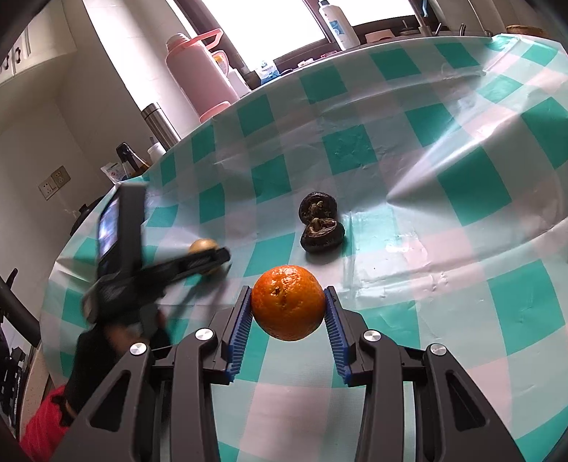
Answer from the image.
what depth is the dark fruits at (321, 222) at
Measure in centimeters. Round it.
roughly 21 cm
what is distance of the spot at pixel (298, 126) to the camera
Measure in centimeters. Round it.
roughly 28 cm
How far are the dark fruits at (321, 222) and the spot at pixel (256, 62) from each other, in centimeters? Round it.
roughly 103 cm
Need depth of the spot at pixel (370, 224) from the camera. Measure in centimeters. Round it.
roughly 21 cm
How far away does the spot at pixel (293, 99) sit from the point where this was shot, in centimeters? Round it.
roughly 28 cm
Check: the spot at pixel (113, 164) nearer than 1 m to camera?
yes
